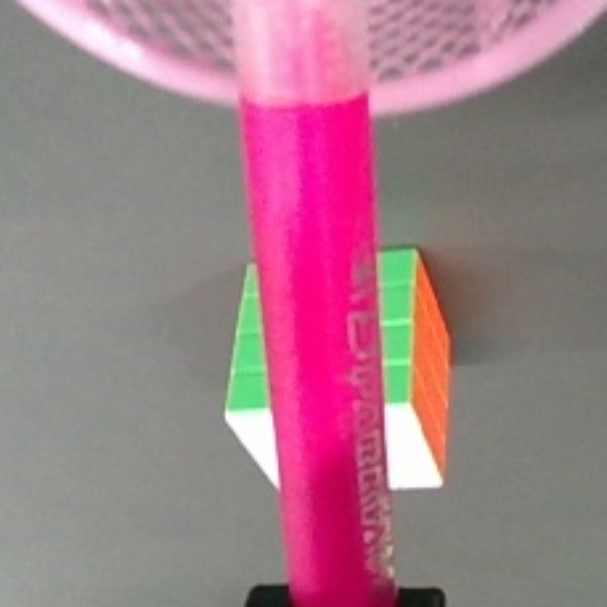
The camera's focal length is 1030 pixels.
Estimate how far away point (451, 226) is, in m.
0.329
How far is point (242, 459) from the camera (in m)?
0.486
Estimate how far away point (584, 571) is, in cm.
59.4
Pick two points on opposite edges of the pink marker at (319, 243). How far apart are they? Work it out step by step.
Physical size: about 1.5 cm
Edges: (256, 247), (375, 240)
Size in the image = sqrt((375 - 256)^2 + (247 - 240)^2) = 119 px
